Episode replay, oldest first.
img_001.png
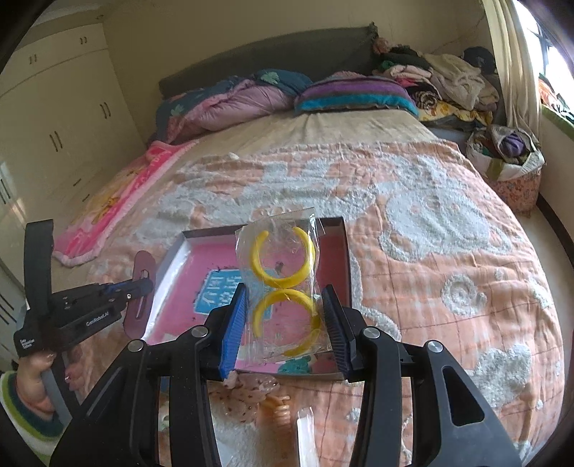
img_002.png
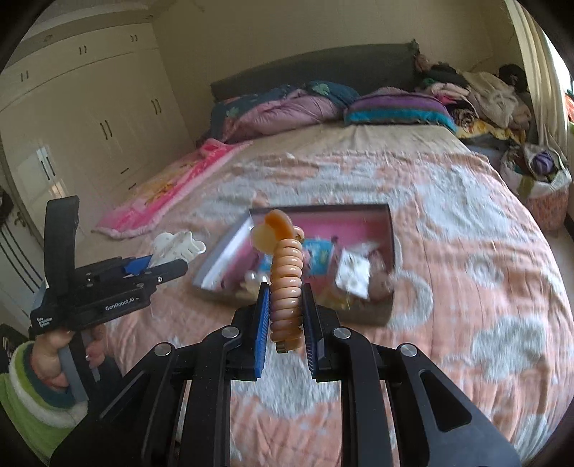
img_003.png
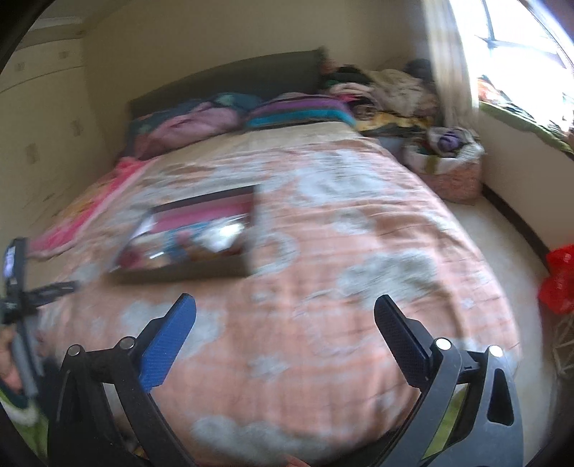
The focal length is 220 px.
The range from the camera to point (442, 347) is 5.9 cm.
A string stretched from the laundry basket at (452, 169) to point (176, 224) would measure 142.2 cm.
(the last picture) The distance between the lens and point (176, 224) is 46.2 cm.
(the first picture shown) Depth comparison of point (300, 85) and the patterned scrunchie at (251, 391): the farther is point (300, 85).
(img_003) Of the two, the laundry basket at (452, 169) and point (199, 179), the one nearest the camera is point (199, 179).
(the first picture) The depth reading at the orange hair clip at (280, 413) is 17.1 cm.
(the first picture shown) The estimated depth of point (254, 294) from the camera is 11.6 cm.
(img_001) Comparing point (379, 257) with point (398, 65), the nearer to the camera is point (379, 257).
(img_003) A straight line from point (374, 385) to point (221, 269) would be 24.6 cm long.
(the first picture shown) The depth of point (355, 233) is 34.5 cm.
